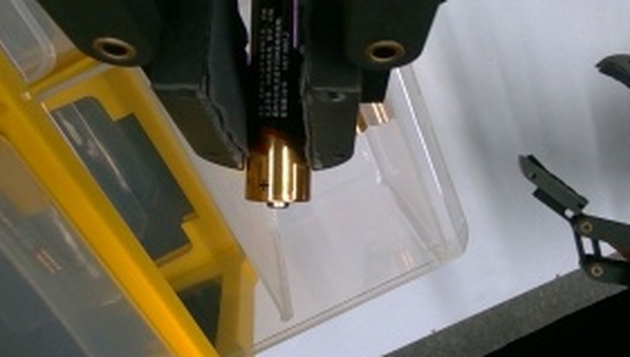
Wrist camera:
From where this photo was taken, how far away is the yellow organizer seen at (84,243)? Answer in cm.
14.5
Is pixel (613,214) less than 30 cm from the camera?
no
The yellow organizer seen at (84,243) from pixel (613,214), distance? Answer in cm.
44.1
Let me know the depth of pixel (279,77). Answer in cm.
9.1
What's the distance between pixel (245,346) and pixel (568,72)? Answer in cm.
32.3
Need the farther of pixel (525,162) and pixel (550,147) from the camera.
pixel (550,147)
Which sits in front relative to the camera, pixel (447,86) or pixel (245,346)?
pixel (245,346)
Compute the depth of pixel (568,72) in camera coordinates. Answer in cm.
37.3
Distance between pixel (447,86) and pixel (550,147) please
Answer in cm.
10.8
